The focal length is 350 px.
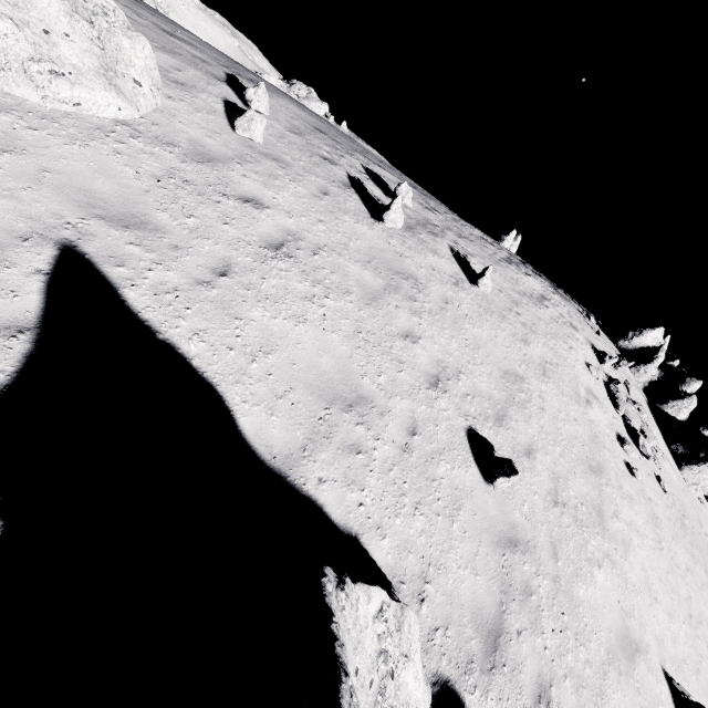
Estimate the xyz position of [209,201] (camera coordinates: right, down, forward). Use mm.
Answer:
(-2509, -2644, 6152)

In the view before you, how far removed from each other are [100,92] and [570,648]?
12029mm

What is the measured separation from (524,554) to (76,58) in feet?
36.7

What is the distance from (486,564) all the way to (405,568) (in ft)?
5.97

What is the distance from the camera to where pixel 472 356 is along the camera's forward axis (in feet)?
28.7

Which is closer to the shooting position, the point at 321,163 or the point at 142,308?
the point at 142,308

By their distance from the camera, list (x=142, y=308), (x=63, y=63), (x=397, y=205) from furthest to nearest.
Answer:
(x=397, y=205) > (x=63, y=63) > (x=142, y=308)

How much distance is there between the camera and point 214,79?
28.9ft

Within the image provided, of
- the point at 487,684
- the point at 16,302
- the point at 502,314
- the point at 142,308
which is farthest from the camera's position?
the point at 502,314

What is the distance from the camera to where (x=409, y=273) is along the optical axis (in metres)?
9.02

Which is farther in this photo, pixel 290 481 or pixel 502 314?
pixel 502 314

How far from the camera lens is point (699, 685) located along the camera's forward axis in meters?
8.54

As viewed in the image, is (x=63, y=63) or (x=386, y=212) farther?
(x=386, y=212)

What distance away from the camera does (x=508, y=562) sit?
6.19 meters

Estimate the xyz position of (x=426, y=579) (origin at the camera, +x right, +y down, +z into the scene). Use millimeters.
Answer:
(1026, 3187, 5012)

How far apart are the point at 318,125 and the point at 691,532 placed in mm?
21313

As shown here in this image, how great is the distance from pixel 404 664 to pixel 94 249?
6048 millimetres

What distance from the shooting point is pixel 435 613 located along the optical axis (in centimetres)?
484

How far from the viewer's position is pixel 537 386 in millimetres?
10375

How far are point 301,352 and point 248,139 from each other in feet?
18.3

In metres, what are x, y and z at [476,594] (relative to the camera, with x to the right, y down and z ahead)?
(1.87, 3.68, 5.42)

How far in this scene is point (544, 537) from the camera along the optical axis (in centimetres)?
720

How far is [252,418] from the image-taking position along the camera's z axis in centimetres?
461
